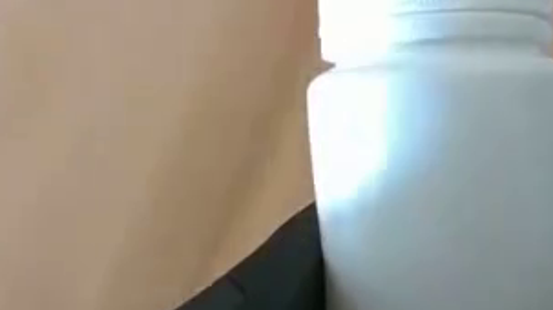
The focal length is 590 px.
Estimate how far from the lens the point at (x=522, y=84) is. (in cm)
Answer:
I'd say 7.1 centimetres.
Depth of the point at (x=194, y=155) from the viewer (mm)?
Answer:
I'd say 241 millimetres.
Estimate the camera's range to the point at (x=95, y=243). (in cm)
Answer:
It's about 24.8 centimetres away.
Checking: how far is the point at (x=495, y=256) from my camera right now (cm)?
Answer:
It's 7.2 centimetres away.
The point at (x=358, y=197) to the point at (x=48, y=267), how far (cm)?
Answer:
It's about 20.2 centimetres.
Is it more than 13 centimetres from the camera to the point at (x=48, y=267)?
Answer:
yes
